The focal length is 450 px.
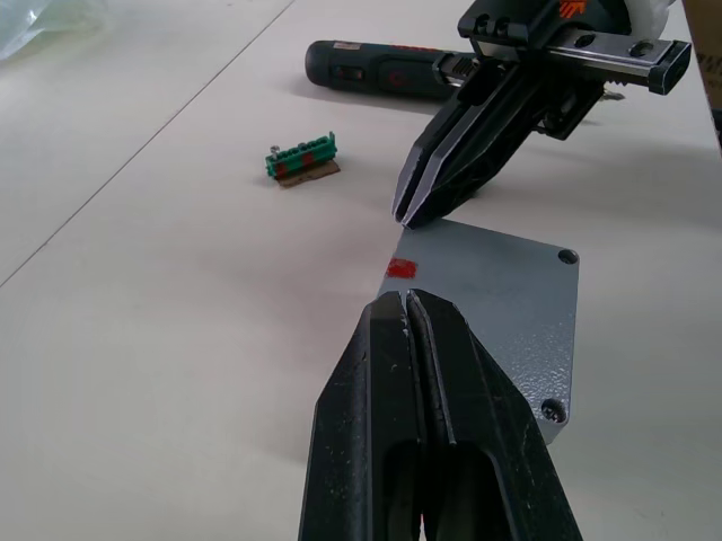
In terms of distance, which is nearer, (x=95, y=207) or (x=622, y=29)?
(x=622, y=29)

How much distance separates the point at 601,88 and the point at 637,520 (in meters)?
0.163

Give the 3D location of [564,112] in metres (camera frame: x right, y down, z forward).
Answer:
(0.080, -0.062, 0.172)

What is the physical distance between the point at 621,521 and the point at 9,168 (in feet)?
1.315

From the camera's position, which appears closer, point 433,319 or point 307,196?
point 433,319

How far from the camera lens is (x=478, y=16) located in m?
0.172

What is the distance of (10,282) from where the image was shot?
0.782 ft

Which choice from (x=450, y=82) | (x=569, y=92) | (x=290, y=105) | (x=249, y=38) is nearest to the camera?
(x=569, y=92)

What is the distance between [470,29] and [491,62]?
0.016 meters

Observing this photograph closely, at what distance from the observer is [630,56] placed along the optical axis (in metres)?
0.141

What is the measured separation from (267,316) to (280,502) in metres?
0.086

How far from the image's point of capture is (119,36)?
1.355 feet

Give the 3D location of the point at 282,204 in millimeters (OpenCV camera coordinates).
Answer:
(-49, -41, 273)

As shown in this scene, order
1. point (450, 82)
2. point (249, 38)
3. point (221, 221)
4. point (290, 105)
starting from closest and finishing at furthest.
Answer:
point (450, 82)
point (221, 221)
point (290, 105)
point (249, 38)

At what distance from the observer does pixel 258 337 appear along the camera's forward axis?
0.214 m

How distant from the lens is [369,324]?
0.252 feet

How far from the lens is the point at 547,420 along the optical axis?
0.129m

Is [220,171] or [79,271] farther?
[220,171]

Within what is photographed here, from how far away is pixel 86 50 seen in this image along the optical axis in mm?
399

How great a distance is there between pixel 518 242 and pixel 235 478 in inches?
5.73

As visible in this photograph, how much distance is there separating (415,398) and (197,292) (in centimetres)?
19.3

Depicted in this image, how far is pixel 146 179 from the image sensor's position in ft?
0.950

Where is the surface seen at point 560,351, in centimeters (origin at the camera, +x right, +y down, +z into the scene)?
(6.4, 2.6, 14.2)
